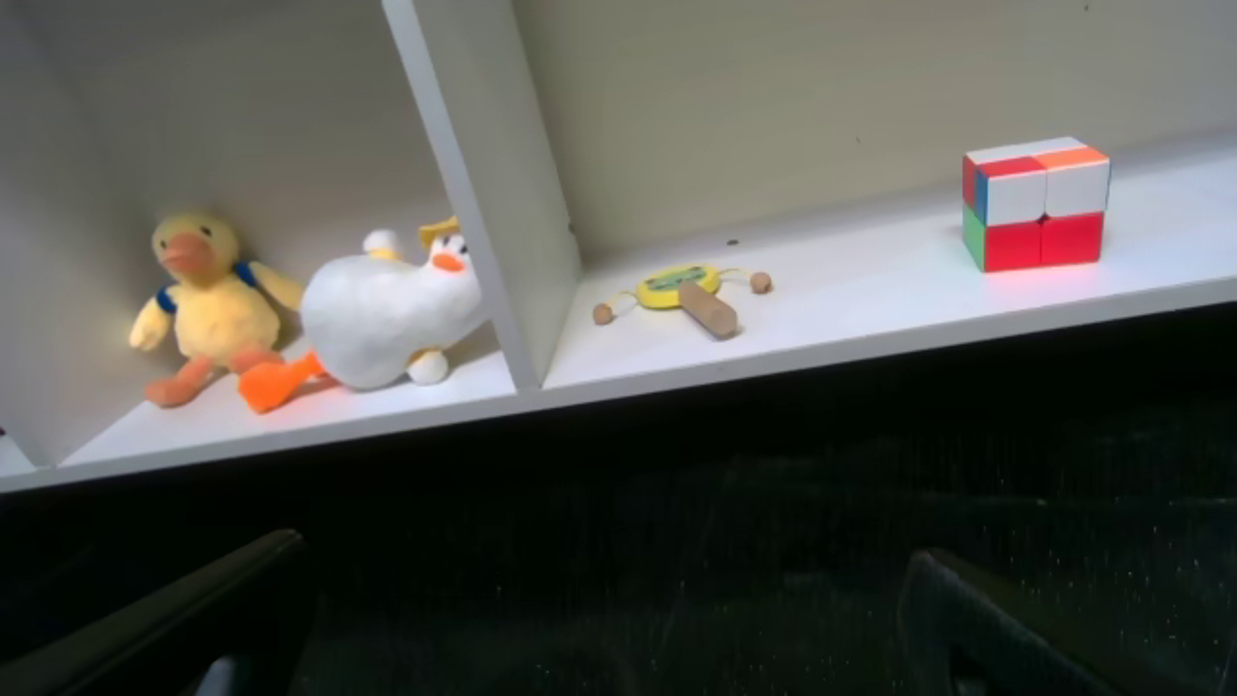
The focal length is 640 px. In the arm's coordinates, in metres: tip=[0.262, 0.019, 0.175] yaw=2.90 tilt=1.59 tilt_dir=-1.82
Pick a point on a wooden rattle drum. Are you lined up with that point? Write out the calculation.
Wooden rattle drum: pixel (685, 287)
Where the gripper would land if it went straight down: below the picture
Gap right in the picture ≈ 0.019 m
Gap up in the picture ≈ 0.278 m
Picture right, in the arm's axes = (cos(yaw), sin(yaw)) = (cos(2.90), sin(2.90)) = (-0.971, 0.239)
Picture up, in the arm's axes = (-sin(yaw), cos(yaw)) = (-0.239, -0.971)
Move = gap right * picture right + gap up * picture up = 0.019 * (-0.971, 0.239) + 0.278 * (-0.239, -0.971) = (-0.085, -0.265) m
Goal = tip + move = (0.262, 0.019) + (-0.085, -0.265) = (0.177, -0.246) m
Length of the move = sqrt((-0.085)^2 + (-0.265)^2) = 0.278 m
Lined up (within 0.02 m)? 0.278 >= 0.02, so no
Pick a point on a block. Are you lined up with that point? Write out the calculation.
Block: pixel (1071, 234)
Where the gripper would land if it went straight down: below the picture
Gap right in the picture ≈ 0.208 m
Gap up in the picture ≈ 0.227 m
Picture right, in the arm's axes = (cos(yaw), sin(yaw)) = (cos(2.90), sin(2.90)) = (-0.971, 0.239)
Picture up, in the arm's axes = (-sin(yaw), cos(yaw)) = (-0.239, -0.971)
Move = gap right * picture right + gap up * picture up = 0.208 * (-0.971, 0.239) + 0.227 * (-0.239, -0.971) = (-0.256, -0.171) m
Goal = tip + move = (0.262, 0.019) + (-0.256, -0.171) = (0.006, -0.152) m
Length of the move = sqrt((-0.256)^2 + (-0.171)^2) = 0.308 m
Lined up (within 0.02 m)? 0.308 >= 0.02, so no
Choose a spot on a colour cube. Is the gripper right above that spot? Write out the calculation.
Colour cube: pixel (1036, 182)
Where the gripper would land if it went straight down: below the picture
Gap right in the picture ≈ 0.191 m
Gap up in the picture ≈ 0.229 m
Picture right, in the arm's axes = (cos(yaw), sin(yaw)) = (cos(2.90), sin(2.90)) = (-0.971, 0.239)
Picture up, in the arm's axes = (-sin(yaw), cos(yaw)) = (-0.239, -0.971)
Move = gap right * picture right + gap up * picture up = 0.191 * (-0.971, 0.239) + 0.229 * (-0.239, -0.971) = (-0.240, -0.177) m
Goal = tip + move = (0.262, 0.019) + (-0.240, -0.177) = (0.022, -0.158) m
Length of the move = sqrt((-0.240)^2 + (-0.177)^2) = 0.298 m
Lined up (within 0.02 m)? 0.298 >= 0.02, so no
